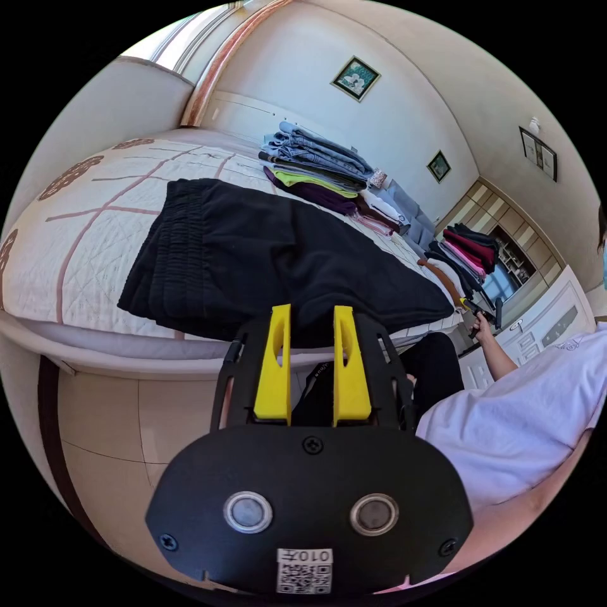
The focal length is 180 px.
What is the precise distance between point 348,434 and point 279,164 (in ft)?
2.913

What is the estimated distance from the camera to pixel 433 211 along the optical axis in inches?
131.88

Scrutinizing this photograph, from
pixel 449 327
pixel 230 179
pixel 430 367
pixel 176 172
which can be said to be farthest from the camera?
pixel 449 327

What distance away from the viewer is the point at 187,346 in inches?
10.39

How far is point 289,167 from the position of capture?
2.100ft

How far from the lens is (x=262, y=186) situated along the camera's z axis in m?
0.636

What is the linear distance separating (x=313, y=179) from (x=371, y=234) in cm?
48.6

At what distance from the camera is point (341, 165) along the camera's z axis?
0.680 meters

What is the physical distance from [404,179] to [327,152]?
132.93 inches

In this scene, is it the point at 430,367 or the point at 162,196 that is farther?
the point at 430,367

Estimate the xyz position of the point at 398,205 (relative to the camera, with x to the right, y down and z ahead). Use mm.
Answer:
(1845, -2020, 2821)

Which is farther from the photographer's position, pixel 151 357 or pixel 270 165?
pixel 270 165

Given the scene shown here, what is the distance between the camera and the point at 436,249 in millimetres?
1082

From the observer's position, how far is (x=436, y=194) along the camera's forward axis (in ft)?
9.554

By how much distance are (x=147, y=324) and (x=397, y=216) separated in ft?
4.614

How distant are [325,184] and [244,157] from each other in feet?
2.021

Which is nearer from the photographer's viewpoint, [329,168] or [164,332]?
[164,332]

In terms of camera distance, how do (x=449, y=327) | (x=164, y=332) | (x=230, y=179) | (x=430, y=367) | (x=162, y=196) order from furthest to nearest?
(x=449, y=327) > (x=430, y=367) > (x=230, y=179) > (x=162, y=196) > (x=164, y=332)

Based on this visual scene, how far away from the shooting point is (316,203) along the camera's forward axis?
79.5 centimetres

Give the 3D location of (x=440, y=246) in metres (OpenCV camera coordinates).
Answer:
(1.016, -0.466, 1.042)

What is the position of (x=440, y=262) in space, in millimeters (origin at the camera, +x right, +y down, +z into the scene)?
(1027, -347, 1076)

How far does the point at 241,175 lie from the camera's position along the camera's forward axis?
62.4 centimetres

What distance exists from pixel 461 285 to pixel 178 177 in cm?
166.0
